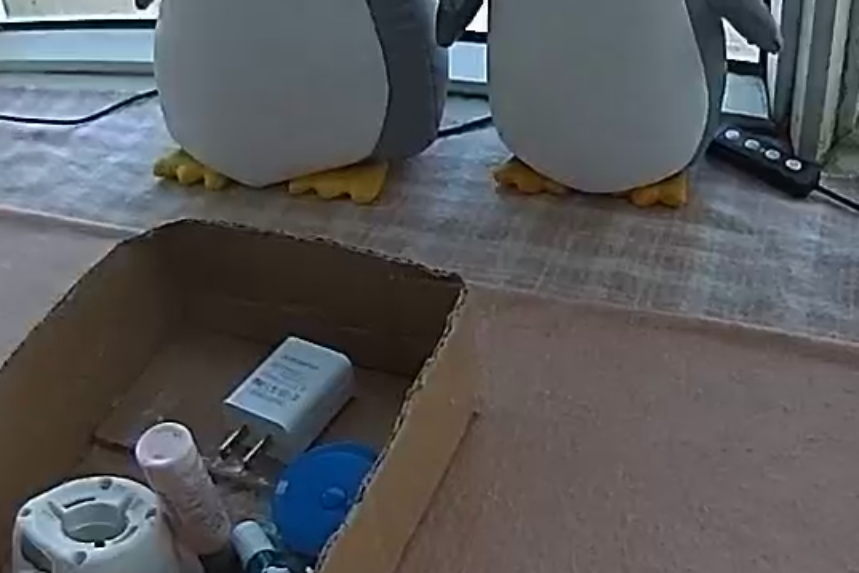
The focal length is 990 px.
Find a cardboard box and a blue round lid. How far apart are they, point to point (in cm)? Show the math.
Cardboard box: pixel (186, 304), depth ≈ 44.8 cm
Blue round lid: pixel (320, 485), depth ≈ 36.1 cm
Offset in the image plane ≈ 11.6 cm
Depth offset = 44.8 - 36.1 = 8.7 cm
Total distance = √(offset in the image plane² + depth offset²) = √(11.6² + 8.7²) = 14.5 cm
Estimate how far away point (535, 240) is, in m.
0.506
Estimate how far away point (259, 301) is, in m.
0.432
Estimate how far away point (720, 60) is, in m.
0.490
